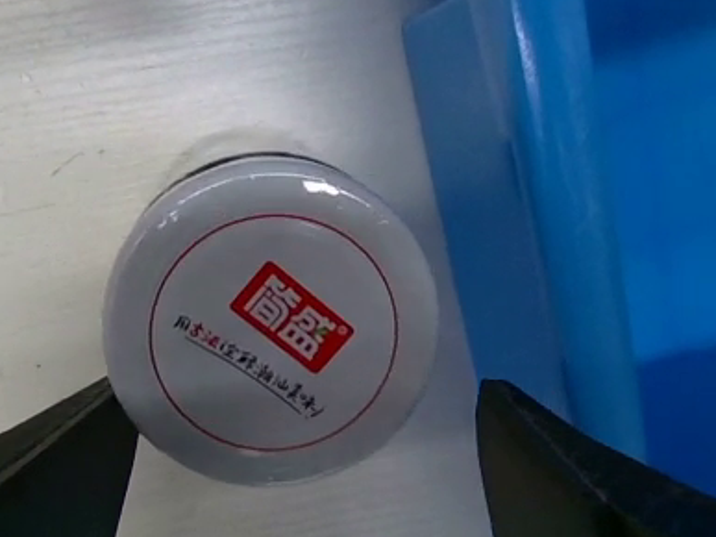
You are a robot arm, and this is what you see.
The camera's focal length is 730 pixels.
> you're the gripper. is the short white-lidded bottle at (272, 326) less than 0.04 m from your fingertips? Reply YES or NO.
YES
